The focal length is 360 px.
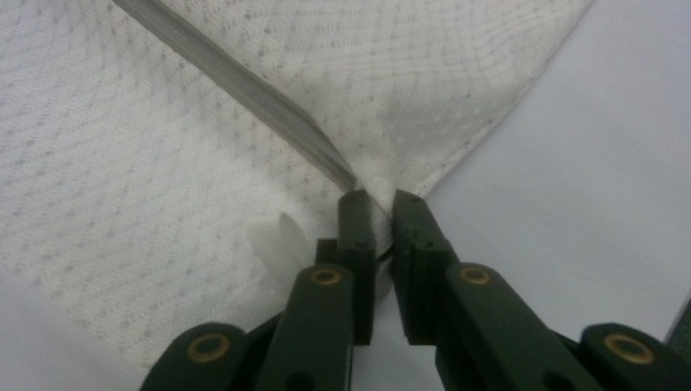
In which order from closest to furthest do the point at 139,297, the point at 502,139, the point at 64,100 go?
the point at 139,297, the point at 64,100, the point at 502,139

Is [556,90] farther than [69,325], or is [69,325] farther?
[556,90]

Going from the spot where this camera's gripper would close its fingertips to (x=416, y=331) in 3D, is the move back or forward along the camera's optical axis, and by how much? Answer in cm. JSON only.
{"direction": "back", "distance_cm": 3.6}

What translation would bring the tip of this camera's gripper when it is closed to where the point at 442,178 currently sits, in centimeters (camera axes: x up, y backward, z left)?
(1.3, -2.3, -2.9)

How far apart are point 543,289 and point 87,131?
0.17 metres

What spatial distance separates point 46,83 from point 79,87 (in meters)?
0.01

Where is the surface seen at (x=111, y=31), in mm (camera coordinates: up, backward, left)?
(61, -131, 87)

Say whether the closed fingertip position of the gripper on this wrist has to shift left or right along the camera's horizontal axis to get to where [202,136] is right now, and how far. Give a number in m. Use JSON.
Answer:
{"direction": "left", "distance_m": 0.058}

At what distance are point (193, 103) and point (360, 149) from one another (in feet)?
0.21

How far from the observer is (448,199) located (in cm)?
14.1

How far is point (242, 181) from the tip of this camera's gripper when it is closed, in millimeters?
45

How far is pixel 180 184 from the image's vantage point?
0.11 m

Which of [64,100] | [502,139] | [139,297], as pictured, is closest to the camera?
[139,297]

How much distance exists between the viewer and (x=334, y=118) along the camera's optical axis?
0.11m

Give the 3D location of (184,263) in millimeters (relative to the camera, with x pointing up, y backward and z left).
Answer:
(-20, -103, 46)

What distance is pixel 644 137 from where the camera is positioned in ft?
0.51

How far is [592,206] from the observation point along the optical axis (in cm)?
14.5

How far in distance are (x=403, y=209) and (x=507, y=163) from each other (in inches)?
3.07

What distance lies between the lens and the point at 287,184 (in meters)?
0.12

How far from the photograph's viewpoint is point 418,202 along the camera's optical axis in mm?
95

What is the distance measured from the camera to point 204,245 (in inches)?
4.20

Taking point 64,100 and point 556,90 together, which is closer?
point 64,100

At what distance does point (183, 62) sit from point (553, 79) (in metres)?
0.15

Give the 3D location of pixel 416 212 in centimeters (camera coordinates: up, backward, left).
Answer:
(-0.4, -8.9, -1.8)

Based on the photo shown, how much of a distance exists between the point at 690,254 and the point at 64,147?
237 millimetres

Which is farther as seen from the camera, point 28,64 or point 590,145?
point 590,145

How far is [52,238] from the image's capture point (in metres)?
0.10
